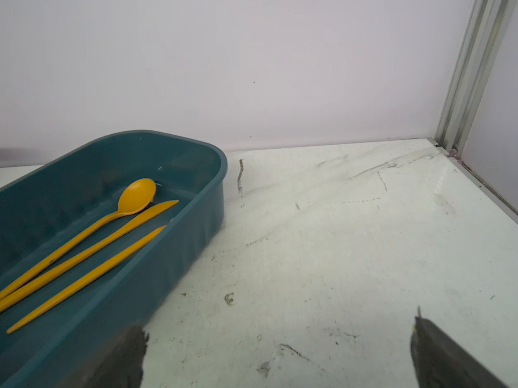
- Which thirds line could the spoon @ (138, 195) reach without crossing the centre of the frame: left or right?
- Left
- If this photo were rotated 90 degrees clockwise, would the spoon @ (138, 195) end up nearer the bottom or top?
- Top
